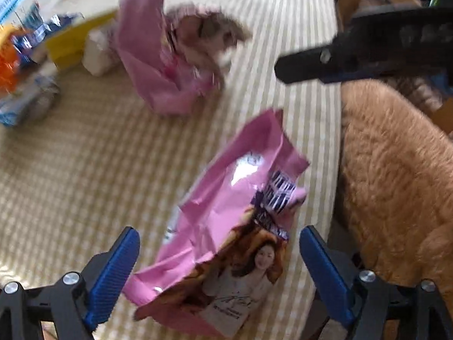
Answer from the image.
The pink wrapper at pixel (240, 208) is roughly 7.3cm across.
